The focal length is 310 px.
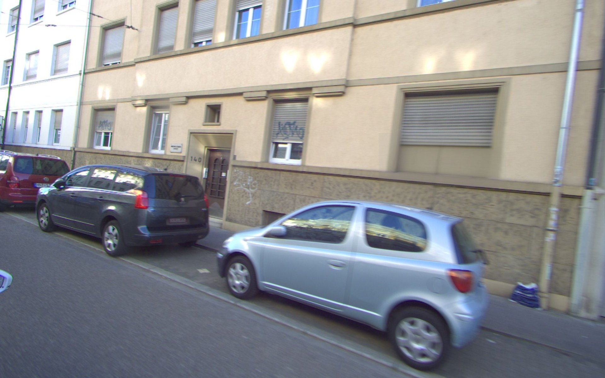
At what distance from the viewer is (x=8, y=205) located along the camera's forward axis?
8541mm

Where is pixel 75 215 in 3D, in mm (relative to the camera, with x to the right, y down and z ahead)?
(-4539, 351, 6170)

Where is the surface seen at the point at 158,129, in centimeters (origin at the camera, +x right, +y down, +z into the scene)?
(-559, -251, 1193)

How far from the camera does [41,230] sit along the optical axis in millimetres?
7147

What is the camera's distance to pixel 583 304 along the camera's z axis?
5082 mm

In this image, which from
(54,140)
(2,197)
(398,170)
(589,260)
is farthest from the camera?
(54,140)

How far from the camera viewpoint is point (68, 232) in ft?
23.1

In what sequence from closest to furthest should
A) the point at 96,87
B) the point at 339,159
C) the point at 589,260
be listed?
the point at 589,260
the point at 339,159
the point at 96,87

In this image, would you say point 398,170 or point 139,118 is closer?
point 398,170

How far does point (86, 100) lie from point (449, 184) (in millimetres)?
15644

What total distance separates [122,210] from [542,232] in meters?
7.30

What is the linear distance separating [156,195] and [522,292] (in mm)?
6569

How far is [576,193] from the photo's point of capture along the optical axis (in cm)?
518

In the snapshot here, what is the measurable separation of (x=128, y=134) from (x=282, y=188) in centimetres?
784

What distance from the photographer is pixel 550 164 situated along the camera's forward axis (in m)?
5.45

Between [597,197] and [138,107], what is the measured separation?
44.4ft

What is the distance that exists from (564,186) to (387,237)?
361 cm

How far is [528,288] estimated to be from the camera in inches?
211

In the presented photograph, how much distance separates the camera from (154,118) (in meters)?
11.9

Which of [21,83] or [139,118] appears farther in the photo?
[21,83]

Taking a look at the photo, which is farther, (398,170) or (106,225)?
(398,170)

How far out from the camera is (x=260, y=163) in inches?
340

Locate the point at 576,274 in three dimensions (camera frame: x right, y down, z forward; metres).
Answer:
(4.48, 1.23, 5.12)
